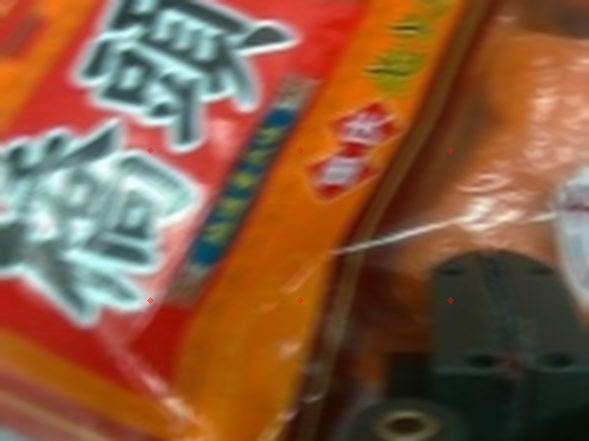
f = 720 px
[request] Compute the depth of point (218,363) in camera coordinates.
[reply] Approx. 115mm
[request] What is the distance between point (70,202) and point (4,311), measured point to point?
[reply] Approx. 20mm
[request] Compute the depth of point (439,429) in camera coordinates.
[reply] Approx. 68mm
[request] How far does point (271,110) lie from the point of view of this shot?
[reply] Approx. 133mm
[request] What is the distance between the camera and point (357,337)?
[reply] Approx. 99mm
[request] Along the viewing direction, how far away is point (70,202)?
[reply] Approx. 120mm
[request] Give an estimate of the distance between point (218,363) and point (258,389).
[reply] Approx. 16mm
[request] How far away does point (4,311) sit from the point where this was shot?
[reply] Approx. 119mm
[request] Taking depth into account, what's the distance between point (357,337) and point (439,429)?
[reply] Approx. 32mm
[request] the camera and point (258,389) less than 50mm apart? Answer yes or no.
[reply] No
